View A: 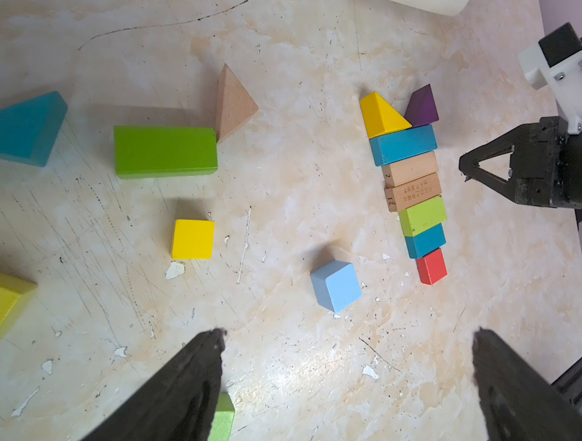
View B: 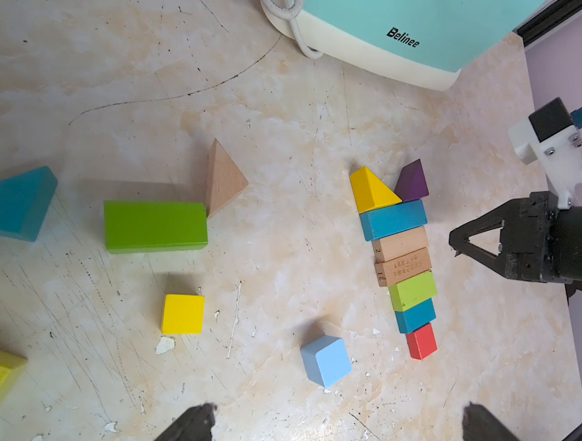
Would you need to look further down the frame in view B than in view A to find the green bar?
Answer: Yes.
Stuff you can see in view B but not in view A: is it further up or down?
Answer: Up.
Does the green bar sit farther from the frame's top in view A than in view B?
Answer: No.
